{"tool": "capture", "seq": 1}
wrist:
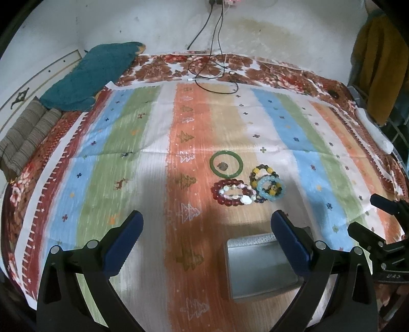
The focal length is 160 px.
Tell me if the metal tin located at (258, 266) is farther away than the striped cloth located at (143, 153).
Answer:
no
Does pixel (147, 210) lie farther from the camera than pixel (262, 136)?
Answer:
no
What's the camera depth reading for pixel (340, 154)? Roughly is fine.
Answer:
around 41 centimetres
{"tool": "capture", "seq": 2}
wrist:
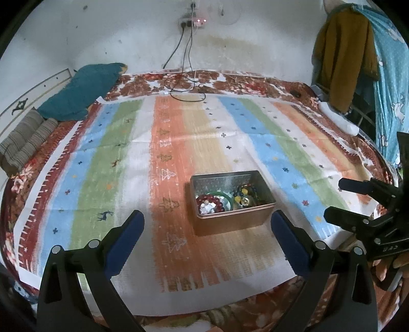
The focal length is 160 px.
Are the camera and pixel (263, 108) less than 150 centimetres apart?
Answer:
yes
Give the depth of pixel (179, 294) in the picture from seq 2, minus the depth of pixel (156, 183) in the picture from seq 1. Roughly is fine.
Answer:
-12 centimetres
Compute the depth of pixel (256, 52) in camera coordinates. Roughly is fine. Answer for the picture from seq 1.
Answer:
around 76 centimetres
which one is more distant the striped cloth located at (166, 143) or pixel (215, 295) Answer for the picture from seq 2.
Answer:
the striped cloth located at (166, 143)
